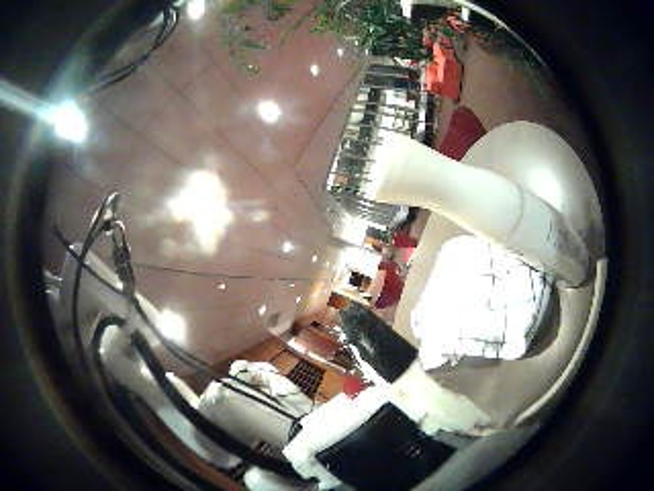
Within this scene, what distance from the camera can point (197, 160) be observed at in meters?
1.398

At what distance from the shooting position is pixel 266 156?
2342 mm

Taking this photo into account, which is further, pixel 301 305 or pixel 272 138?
pixel 301 305

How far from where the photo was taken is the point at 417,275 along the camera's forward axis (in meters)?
0.645

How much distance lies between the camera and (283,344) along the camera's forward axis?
4.198 metres

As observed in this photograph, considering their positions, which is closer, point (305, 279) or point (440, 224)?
point (440, 224)

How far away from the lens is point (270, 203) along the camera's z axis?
2843mm

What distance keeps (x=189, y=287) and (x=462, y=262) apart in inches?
111.36

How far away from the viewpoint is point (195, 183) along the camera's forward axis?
149.7cm

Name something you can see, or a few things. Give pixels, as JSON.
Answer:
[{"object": "checked cloth", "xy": [481, 301]}, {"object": "bottle", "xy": [475, 199]}]

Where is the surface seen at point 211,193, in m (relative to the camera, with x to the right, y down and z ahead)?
(-1.500, -0.652, 1.755)

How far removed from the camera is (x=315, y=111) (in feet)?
9.473

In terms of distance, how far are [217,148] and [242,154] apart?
1.361 ft

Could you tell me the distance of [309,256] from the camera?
5.017 meters

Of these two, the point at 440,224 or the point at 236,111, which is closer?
the point at 440,224

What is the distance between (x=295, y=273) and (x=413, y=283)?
162.81 inches

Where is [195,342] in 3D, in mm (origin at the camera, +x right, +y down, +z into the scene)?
(-2307, 1812, 1942)

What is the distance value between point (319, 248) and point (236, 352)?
4.097 m
